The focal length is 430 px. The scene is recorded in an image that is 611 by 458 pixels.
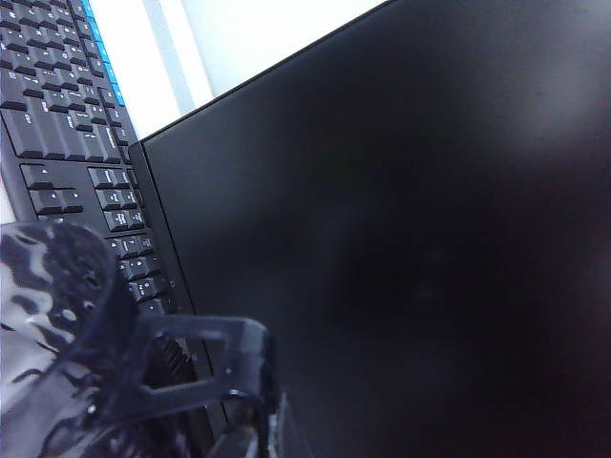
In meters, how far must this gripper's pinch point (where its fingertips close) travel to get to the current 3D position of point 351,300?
0.170

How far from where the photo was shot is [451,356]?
0.241 meters

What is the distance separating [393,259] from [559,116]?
112mm

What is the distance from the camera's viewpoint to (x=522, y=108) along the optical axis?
226 millimetres

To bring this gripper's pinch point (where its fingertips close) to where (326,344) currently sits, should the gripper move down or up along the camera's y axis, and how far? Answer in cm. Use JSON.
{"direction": "down", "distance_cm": 3.6}

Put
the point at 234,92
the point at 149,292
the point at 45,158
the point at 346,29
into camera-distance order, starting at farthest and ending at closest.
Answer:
the point at 149,292, the point at 45,158, the point at 234,92, the point at 346,29

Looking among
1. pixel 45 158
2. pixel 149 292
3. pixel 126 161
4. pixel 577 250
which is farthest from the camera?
pixel 126 161

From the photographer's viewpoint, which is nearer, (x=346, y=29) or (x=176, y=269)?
(x=346, y=29)

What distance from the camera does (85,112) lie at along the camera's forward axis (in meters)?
0.380

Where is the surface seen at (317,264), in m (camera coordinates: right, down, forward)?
(0.004, 0.023, 0.270)

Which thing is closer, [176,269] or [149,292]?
[176,269]

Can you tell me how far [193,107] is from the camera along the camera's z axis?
41.5 cm

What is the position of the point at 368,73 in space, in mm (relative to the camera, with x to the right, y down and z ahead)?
(34, -90, 254)

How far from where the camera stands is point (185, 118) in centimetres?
30.7

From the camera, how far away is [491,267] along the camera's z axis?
0.233 meters

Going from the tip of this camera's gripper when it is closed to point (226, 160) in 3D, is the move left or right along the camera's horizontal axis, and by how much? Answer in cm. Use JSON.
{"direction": "left", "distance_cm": 4.8}

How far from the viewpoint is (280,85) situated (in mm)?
276

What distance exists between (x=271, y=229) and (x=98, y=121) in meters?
0.219

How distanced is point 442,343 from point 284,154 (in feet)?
0.484

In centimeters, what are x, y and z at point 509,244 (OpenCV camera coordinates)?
(10.4, 0.9, 22.9)

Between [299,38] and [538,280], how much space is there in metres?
0.279

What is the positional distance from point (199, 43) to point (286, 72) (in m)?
0.192

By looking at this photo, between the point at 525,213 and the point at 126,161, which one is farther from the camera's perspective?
the point at 126,161

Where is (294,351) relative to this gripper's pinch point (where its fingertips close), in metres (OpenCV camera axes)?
(-0.002, 0.042, 0.182)

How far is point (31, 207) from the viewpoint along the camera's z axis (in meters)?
0.304

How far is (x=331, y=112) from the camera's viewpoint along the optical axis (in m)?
0.263

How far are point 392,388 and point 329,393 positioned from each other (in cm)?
4.0
